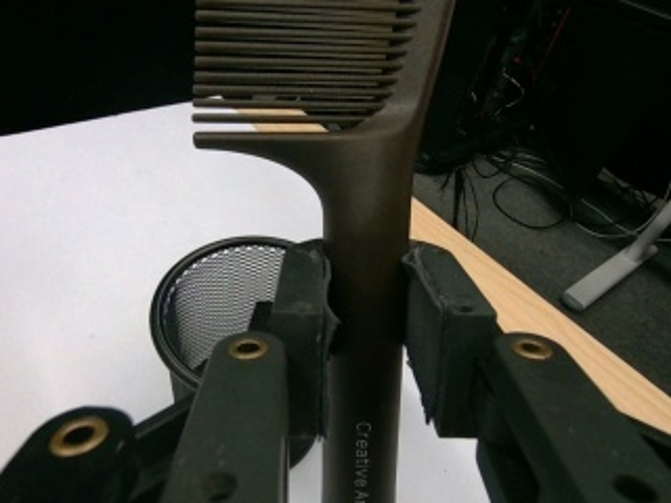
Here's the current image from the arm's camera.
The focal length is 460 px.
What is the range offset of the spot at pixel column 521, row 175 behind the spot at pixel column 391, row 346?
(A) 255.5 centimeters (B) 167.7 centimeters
B
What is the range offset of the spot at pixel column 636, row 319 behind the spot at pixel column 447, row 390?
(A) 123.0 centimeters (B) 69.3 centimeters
A
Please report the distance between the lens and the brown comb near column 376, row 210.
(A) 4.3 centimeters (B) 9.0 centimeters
B
